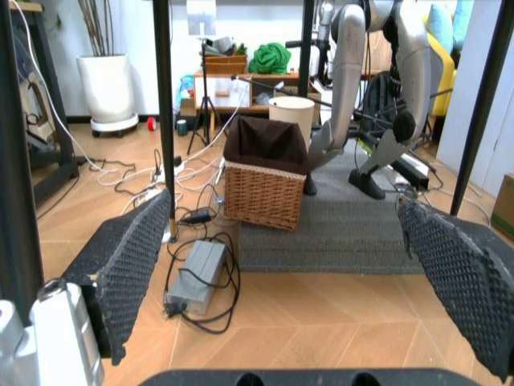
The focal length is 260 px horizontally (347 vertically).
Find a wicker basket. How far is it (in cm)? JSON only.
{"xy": [263, 196], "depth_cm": 96.7}
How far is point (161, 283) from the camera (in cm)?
96.1
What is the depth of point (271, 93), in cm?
219.4
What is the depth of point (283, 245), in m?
0.97
